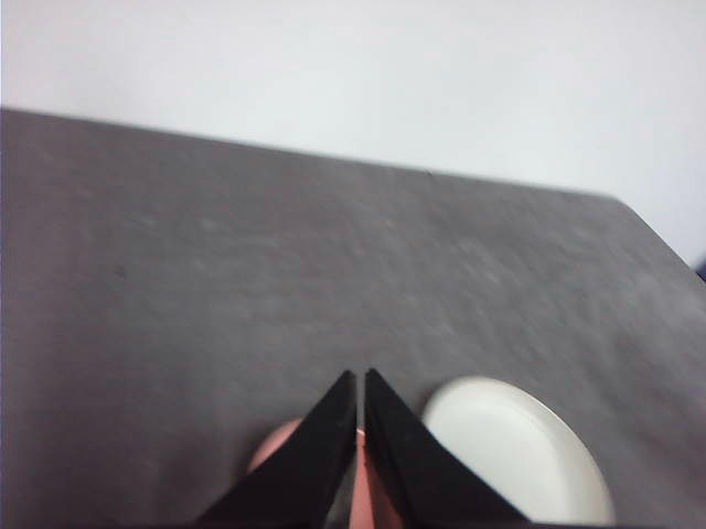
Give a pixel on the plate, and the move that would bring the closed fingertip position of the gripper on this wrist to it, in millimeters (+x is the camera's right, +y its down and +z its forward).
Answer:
[519, 452], offset (165, 167, 406)

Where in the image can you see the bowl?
(277, 444)

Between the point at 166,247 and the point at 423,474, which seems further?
the point at 166,247

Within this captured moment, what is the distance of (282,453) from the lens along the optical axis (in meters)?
0.084

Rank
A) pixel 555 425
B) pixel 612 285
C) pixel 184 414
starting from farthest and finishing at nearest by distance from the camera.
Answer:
pixel 612 285 > pixel 555 425 > pixel 184 414

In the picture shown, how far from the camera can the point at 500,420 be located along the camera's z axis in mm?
550

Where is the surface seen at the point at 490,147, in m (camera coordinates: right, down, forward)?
(0.239, -0.219, 0.930)

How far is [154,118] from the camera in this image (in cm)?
70.1

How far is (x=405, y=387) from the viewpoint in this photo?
1.783 ft

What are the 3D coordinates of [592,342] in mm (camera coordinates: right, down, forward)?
(336, 112, 731)

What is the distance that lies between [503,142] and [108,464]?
809 millimetres

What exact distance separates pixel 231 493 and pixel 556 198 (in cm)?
108.7

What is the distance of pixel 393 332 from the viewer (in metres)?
0.597

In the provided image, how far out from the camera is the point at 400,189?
2.799ft

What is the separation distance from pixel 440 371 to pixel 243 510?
1.734 ft

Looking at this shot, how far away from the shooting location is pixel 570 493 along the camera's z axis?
20.20 inches

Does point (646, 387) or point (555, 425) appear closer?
point (555, 425)

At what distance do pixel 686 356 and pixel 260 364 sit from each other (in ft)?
2.244

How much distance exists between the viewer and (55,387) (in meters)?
0.410
